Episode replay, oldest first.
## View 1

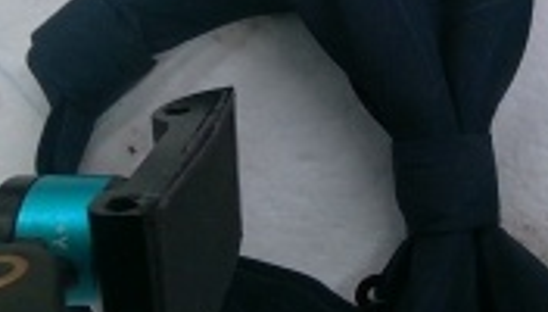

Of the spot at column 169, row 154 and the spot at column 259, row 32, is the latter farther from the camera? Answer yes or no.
yes
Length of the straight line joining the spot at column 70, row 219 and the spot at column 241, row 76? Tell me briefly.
Approximately 0.068 m.
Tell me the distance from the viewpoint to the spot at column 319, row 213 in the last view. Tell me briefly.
Around 0.134 m.
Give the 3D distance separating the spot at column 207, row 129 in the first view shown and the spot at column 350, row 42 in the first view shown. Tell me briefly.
Around 0.035 m.
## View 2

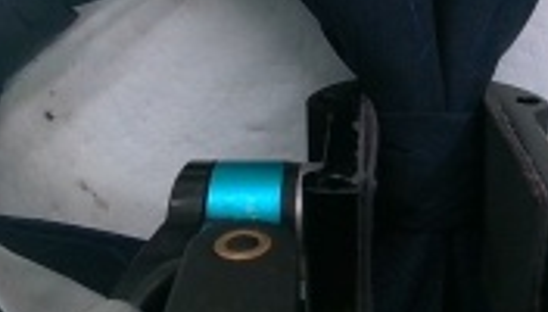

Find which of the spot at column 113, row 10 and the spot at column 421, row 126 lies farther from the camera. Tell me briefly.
The farther one is the spot at column 113, row 10.
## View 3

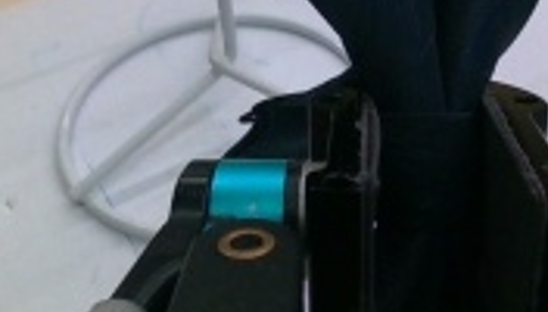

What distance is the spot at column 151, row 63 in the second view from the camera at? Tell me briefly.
0.120 m, roughly.
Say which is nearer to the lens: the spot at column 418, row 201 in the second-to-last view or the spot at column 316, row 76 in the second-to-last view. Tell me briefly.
The spot at column 418, row 201 in the second-to-last view, it seems.
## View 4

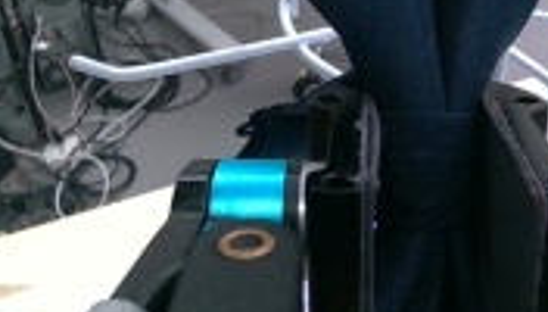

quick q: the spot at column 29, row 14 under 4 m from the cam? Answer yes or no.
yes
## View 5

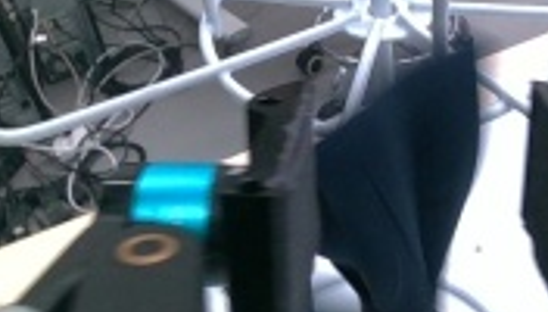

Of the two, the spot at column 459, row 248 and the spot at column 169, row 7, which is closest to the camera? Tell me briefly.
Going with the spot at column 459, row 248.
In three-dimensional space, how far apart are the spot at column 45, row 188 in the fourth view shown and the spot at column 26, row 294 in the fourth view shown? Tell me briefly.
Somewhere around 1.118 m.
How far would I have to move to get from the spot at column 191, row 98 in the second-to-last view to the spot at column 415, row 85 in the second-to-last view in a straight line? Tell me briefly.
They're about 1.659 m apart.
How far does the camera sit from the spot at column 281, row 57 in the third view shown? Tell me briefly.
Somewhere near 0.327 m.
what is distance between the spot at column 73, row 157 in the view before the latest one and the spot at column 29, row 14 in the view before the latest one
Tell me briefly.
About 0.350 m.
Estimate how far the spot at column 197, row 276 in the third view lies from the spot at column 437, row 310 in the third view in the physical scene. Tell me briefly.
Somewhere around 0.038 m.
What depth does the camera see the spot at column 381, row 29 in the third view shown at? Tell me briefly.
It's 0.079 m away.
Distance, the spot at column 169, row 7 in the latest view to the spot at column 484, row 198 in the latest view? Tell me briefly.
~1.636 m
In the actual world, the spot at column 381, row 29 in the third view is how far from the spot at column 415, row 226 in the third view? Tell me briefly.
It's about 0.026 m.
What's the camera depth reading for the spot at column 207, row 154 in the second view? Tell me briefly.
Close to 0.118 m.
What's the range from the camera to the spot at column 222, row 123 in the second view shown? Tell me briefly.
0.117 m from the camera.
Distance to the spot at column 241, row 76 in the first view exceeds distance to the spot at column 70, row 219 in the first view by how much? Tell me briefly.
0.061 m behind.
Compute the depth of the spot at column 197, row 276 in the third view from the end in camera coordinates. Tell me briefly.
Roughly 0.062 m from the viewpoint.
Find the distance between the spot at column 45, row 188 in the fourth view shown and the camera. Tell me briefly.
Its depth is about 1.463 m.
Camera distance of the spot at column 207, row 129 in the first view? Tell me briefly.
About 0.092 m.
